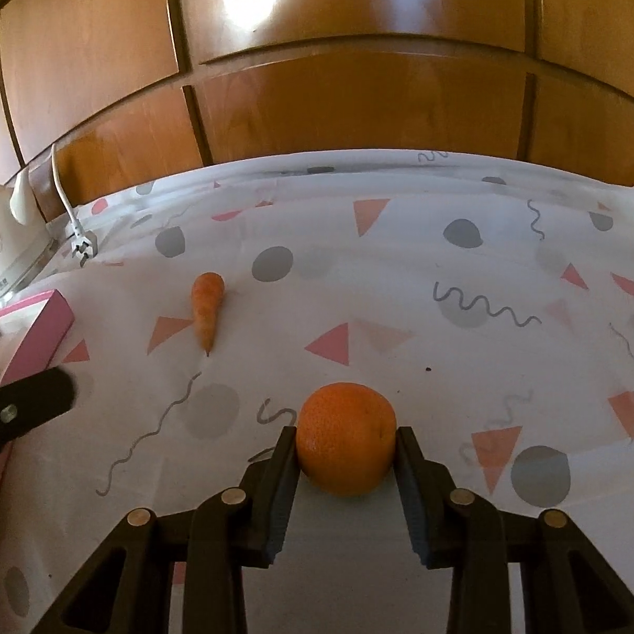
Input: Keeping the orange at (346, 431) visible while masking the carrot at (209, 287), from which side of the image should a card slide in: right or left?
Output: left
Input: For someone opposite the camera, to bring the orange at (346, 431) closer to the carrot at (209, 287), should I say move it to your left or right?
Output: right
